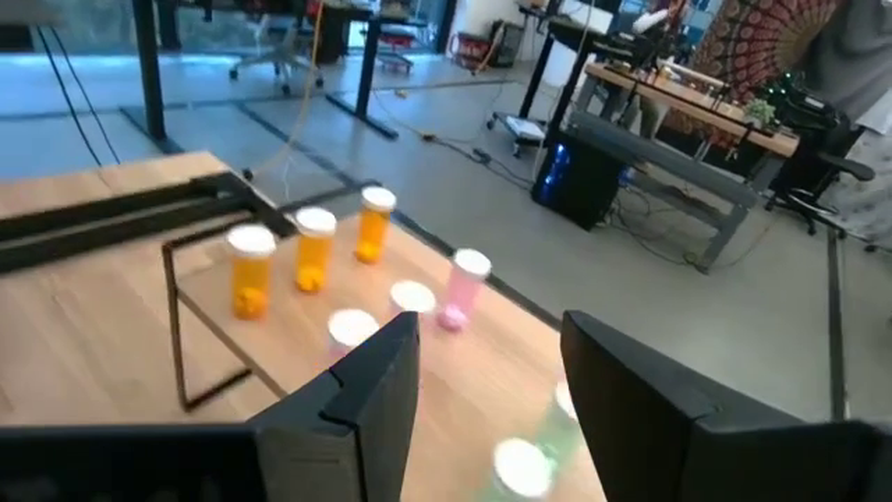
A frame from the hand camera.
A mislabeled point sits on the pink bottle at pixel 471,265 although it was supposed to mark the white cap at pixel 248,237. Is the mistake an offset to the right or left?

right

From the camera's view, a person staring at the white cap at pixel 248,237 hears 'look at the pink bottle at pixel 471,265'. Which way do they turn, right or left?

right

